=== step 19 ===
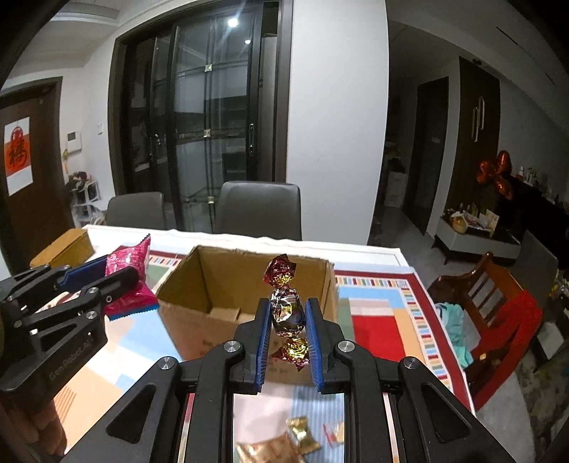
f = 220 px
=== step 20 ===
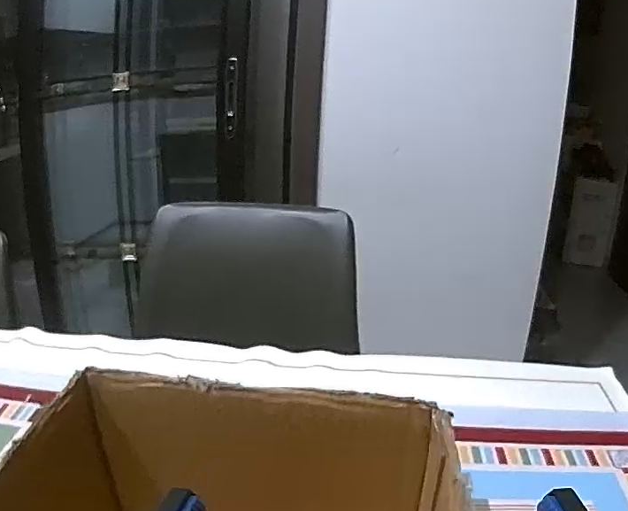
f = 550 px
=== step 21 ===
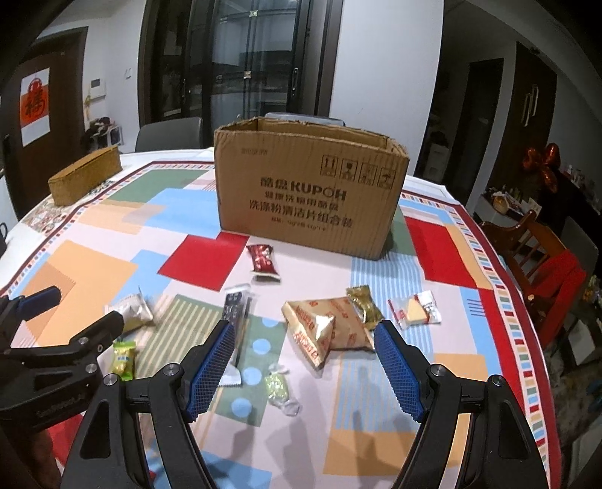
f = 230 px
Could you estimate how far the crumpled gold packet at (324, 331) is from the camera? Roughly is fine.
About 0.18 meters from the camera.
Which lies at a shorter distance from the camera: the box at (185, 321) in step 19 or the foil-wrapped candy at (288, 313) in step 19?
That would be the foil-wrapped candy.
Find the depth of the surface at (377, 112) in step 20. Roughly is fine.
It's roughly 1.27 meters from the lens.
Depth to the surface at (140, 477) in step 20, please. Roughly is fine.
Maybe 0.35 meters.
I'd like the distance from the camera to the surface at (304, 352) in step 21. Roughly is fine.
The surface at (304, 352) in step 21 sits about 0.18 meters away.
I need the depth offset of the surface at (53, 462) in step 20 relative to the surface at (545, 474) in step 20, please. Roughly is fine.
I'd say -0.16 meters.
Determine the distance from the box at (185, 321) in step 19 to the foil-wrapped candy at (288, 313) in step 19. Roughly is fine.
It's about 0.19 meters.
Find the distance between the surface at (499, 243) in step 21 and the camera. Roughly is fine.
The camera is 0.59 meters from the surface at (499, 243) in step 21.
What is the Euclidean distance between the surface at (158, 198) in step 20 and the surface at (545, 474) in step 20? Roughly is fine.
Somewhere around 1.34 meters.
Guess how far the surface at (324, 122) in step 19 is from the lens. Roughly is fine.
1.12 meters, roughly.
